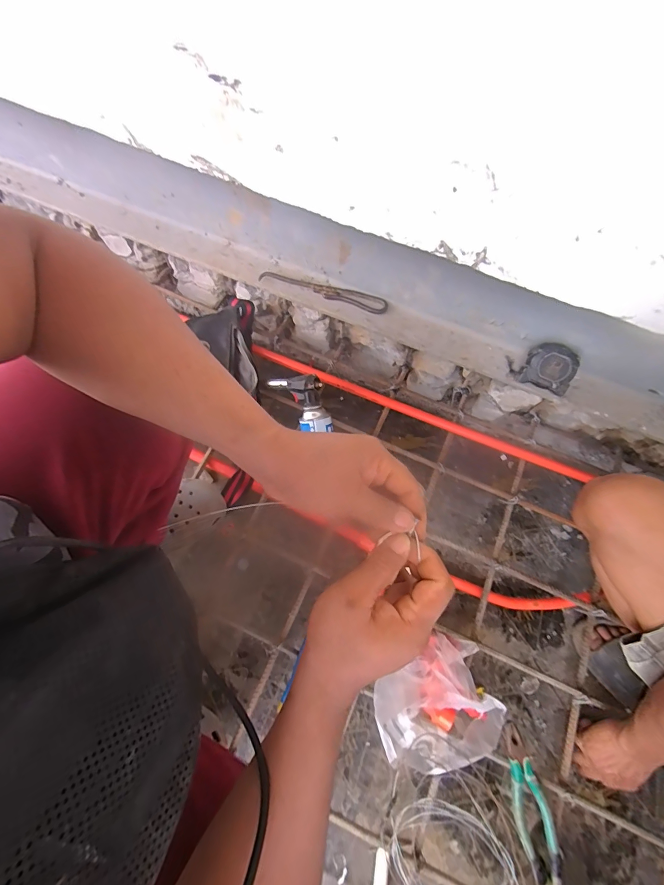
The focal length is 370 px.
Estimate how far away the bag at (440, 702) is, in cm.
59.1
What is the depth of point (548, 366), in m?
0.641
